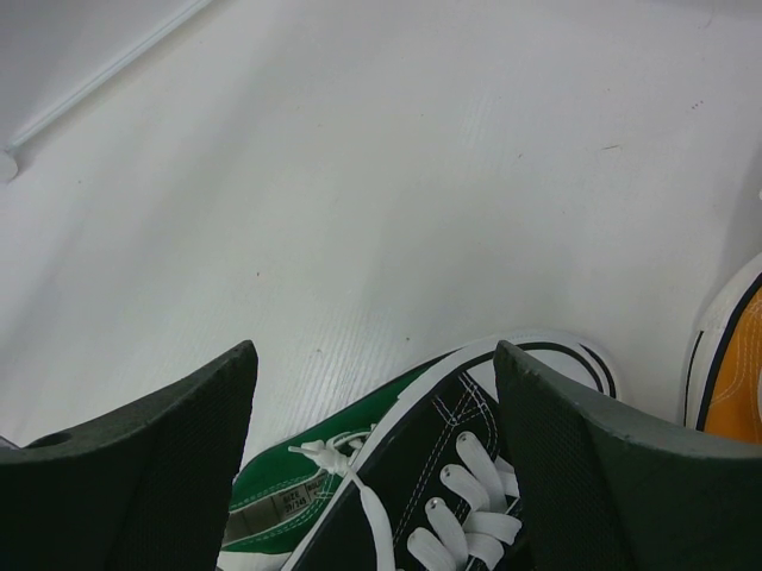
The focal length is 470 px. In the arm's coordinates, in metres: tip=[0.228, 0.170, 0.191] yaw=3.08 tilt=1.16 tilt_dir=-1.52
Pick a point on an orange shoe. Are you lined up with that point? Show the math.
Orange shoe: pixel (723, 391)
Where the gripper would land if lowered straight down: (423, 378)
Error right in the picture ≈ 0.156 m
Error up in the picture ≈ -0.007 m
Picture right, in the arm's axes = (cos(yaw), sin(yaw)) = (cos(3.08), sin(3.08)) = (-0.998, 0.062)
Picture up, in the arm's axes = (-sin(yaw), cos(yaw)) = (-0.062, -0.998)
Move = error right × picture right + error up × picture up = 0.156 × (-0.998, 0.062) + (-0.007) × (-0.062, -0.998) = (-0.155, 0.017) m
New position = tip + move = (0.228, 0.170) + (-0.155, 0.017) = (0.073, 0.187) m
Distance to move = √((-0.155)² + 0.017²) = 0.156 m
Lined up (within 0.02 m)? 0.156 ≥ 0.02, so no
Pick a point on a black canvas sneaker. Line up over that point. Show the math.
Black canvas sneaker: pixel (426, 496)
Where the gripper would land if lowered straight down: (423, 378)
Error right in the picture ≈ 0.003 m
Error up in the picture ≈ -0.054 m
Picture right, in the arm's axes = (cos(yaw), sin(yaw)) = (cos(3.08), sin(3.08)) = (-0.998, 0.062)
Picture up, in the arm's axes = (-sin(yaw), cos(yaw)) = (-0.062, -0.998)
Move = error right × picture right + error up × picture up = 0.003 × (-0.998, 0.062) + (-0.054) × (-0.062, -0.998) = (0.000, 0.054) m
New position = tip + move = (0.228, 0.170) + (0.000, 0.054) = (0.228, 0.224) m
Distance to move = √(0.000² + 0.054²) = 0.054 m
Lined up before the move (within 0.02 m)? 0.054 ≥ 0.02, so no
